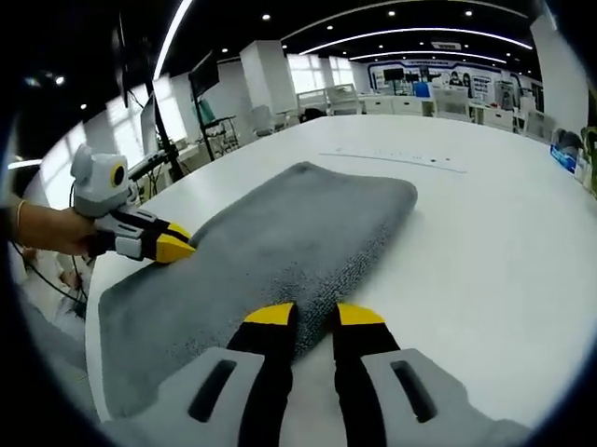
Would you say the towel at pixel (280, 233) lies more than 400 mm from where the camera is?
Nope.
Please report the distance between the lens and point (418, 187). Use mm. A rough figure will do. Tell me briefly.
About 220 mm from the camera.
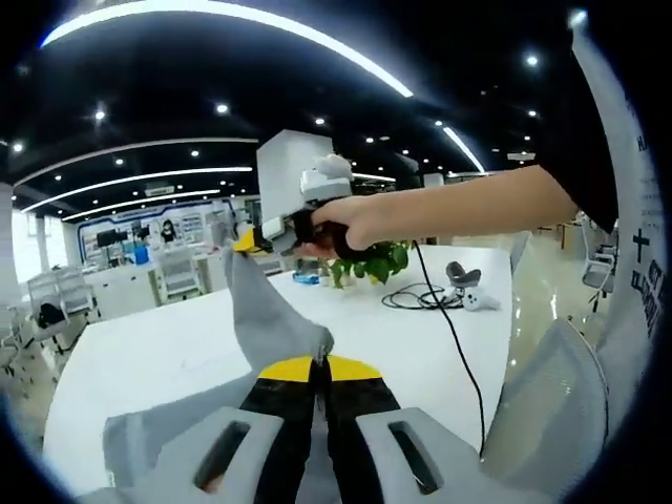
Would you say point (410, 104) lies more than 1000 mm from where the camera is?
Yep.
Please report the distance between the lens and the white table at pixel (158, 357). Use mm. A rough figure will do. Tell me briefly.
About 445 mm from the camera.
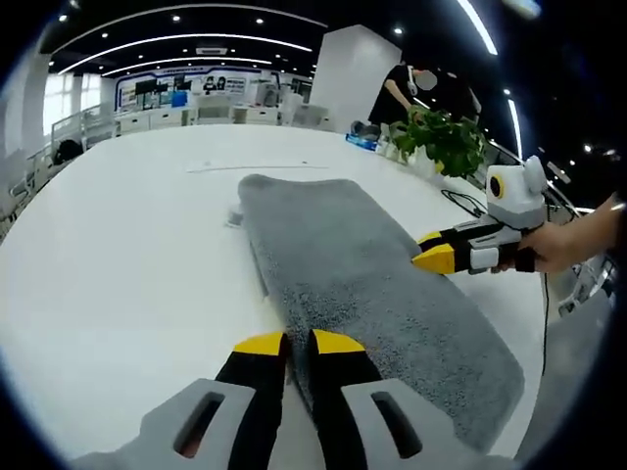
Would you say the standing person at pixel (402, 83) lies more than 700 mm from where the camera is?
Yep.
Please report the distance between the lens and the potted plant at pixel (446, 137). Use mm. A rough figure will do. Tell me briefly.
About 518 mm from the camera.
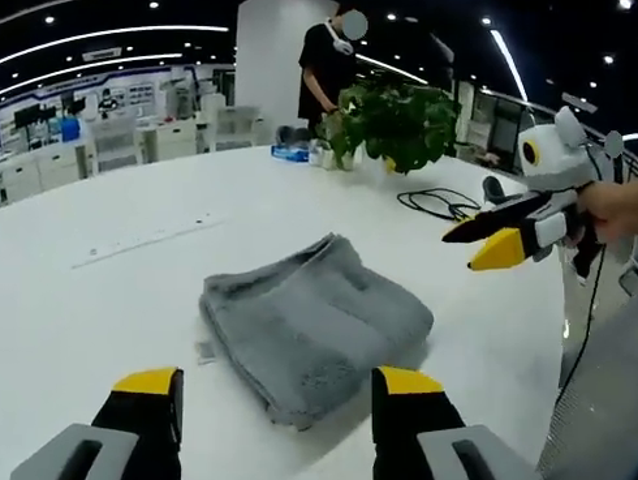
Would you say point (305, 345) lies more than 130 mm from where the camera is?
Yep.
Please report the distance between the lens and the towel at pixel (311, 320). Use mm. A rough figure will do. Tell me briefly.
About 232 mm from the camera.
